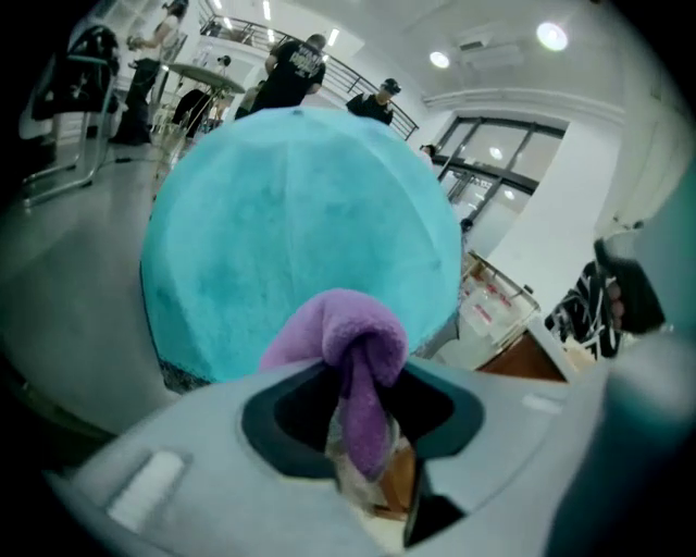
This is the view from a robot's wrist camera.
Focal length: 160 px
the depth at the point at (418, 148)? Answer in a sentence.
=> I'd estimate 4.48 metres.
Check whether the distance from the camera to the point at (489, 229) is below 1.3 metres. Yes or no?
=> no
What is the distance between the camera and the point at (507, 246)? Answer in a sentence.
=> Its depth is about 2.23 metres.
Which is the closer of the two, the point at (460, 205) or the point at (486, 199)? Tell me briefly.
=> The point at (486, 199), by the look of it.
Tell me how much more distant the point at (495, 239) is than the point at (507, 252). Tell me briefly.
=> Around 0.50 metres, I think.
